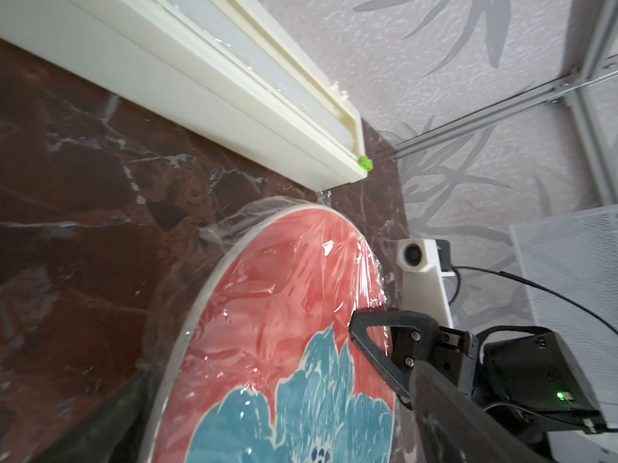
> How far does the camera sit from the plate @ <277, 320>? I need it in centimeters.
I'd estimate 14.9 cm.
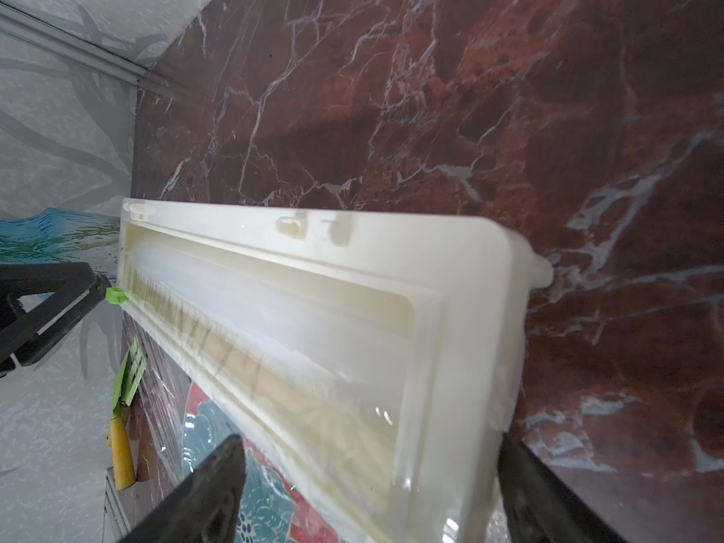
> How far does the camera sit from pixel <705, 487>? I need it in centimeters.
I'd estimate 9.4 cm.
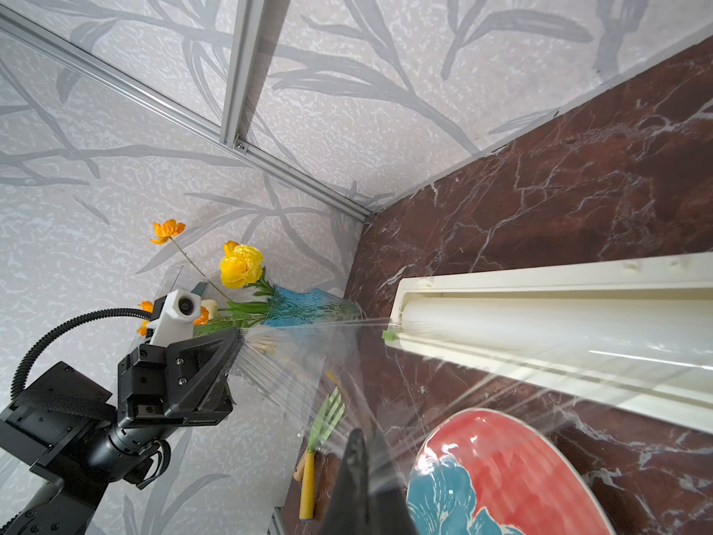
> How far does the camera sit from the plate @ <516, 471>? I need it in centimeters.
I'd estimate 27.3 cm.
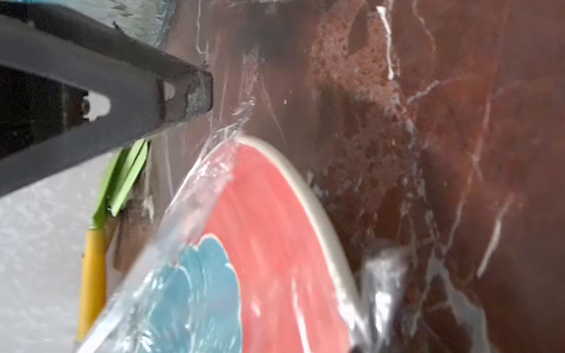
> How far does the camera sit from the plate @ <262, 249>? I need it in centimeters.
I'd estimate 18.6 cm.
